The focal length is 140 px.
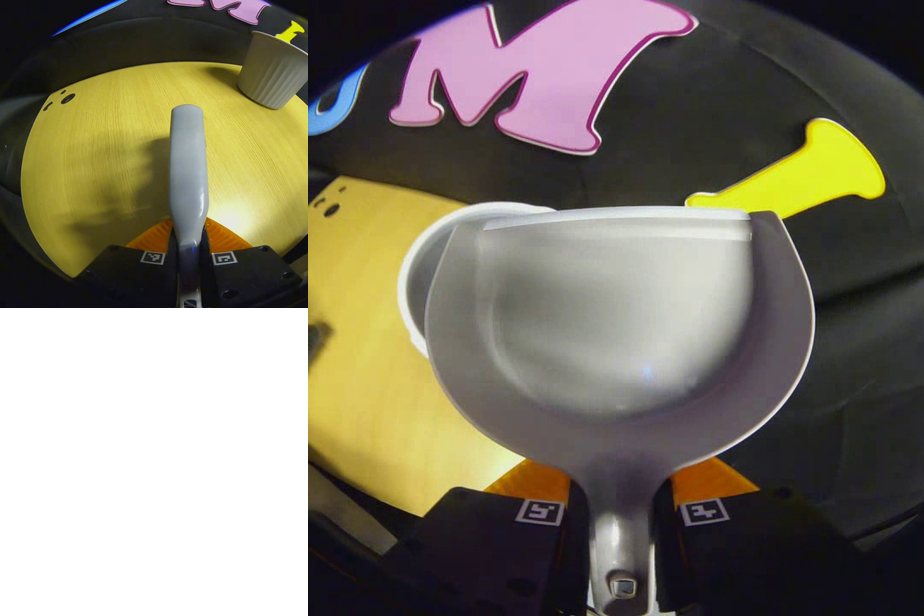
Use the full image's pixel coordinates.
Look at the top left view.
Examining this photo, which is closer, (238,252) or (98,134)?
(238,252)

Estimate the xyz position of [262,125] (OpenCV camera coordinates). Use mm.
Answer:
(235, -76, 226)

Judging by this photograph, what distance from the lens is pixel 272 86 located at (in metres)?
0.19

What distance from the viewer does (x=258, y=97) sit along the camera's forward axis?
0.25 metres

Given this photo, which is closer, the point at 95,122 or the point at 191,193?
the point at 191,193

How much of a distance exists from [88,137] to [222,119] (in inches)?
10.60

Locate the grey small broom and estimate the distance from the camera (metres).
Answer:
(187, 170), 0.101 metres

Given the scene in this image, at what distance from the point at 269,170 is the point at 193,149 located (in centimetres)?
19.0

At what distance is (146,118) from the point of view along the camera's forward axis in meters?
0.25

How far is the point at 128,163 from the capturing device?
0.698 ft

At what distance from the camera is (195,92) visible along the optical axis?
0.28 meters

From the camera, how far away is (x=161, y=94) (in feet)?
0.93

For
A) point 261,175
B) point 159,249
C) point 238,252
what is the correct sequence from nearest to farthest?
point 238,252
point 159,249
point 261,175

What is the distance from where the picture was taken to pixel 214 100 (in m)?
0.27

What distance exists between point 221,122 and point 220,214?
0.630 ft

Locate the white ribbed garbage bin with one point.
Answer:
(276,70)

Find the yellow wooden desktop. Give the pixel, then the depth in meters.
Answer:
[87,150], 0.234 meters

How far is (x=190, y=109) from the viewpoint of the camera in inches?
5.07

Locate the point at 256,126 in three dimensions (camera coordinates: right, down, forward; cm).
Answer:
(21.4, -7.1, 22.5)

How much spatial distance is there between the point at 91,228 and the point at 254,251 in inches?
8.42
